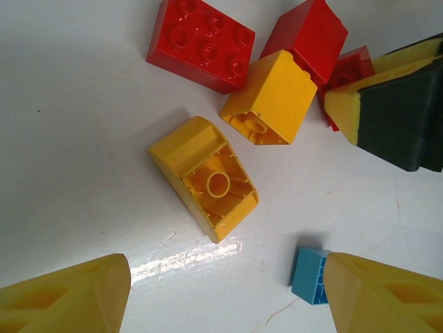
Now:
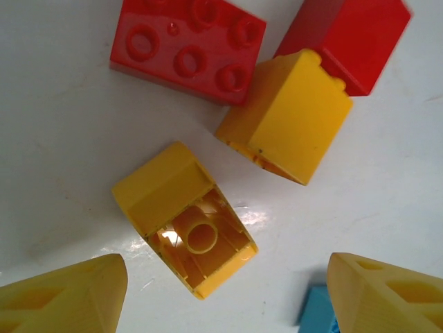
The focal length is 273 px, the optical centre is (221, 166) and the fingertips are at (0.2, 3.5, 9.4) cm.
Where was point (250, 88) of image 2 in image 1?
[246, 77]
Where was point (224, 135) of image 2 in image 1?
[229, 111]
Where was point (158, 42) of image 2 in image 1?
[187, 38]
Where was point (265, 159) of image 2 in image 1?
[262, 122]
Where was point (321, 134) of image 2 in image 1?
[298, 107]
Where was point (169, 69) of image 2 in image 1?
[194, 58]
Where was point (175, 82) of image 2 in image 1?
[198, 68]
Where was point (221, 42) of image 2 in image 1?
[228, 42]
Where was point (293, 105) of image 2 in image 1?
[278, 85]
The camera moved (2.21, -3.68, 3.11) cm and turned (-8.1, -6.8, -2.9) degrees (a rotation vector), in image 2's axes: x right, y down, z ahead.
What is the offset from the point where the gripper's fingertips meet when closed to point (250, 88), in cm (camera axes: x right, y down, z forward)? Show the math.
Same point in image 1: (246, 77)
Lens distortion: small
Corrected for the turn = (246, 77) rotated by (8.1, 6.8, 2.9) degrees = (288, 32)
Disparity in y = 32 − 88 = -56 px
Pixels from centre = 32 − 166 = -134 px
Depth = (focal length × move down − pixels from centre × move ahead) / disparity = (273 × (-3.68) − (-134) × 3.11) / (-56) = (-1004.64 − (-416.74)) / (-56) = -587.9 / (-56) = 10.5 cm
Right of the camera = (x − centre x) × depth / focal length = (250 − 221) × 10.5 / 273 = 1.1 cm
Down from the camera = (y − centre y) × depth / focal length = (88 − 166) × 10.5 / 273 = -3.0 cm
Offset = (right, down, depth) − fingertips = (1.1, -3.0, 10.5) − (0.2, 3.5, 9.4) = (0.9, -6.5, 1.1) cm
Between the fingers? no
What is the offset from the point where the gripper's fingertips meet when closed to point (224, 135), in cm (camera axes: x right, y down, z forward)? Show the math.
Same point in image 1: (229, 111)
Lens distortion: small
Corrected for the turn = (229, 111) rotated by (8.1, 6.8, 2.9) degrees = (267, 70)
Disparity in y = 70 − 135 = -65 px
Pixels from centre = 70 − 166 = -96 px
Depth = (focal length × move down − pixels from centre × move ahead) / disparity = (273 × (-3.68) − (-96) × 3.11) / (-65) = (-1004.64 − (-298.56)) / (-65) = -706.08 / (-65) = 10.9 cm
Right of the camera = (x − centre x) × depth / focal length = (224 − 221) × 10.9 / 273 = 0.1 cm
Down from the camera = (y − centre y) × depth / focal length = (135 − 166) × 10.9 / 273 = -1.2 cm
Offset = (right, down, depth) − fingertips = (0.1, -1.2, 10.9) − (0.2, 3.5, 9.4) = (-0.1, -4.7, 1.5) cm
Between the fingers? no
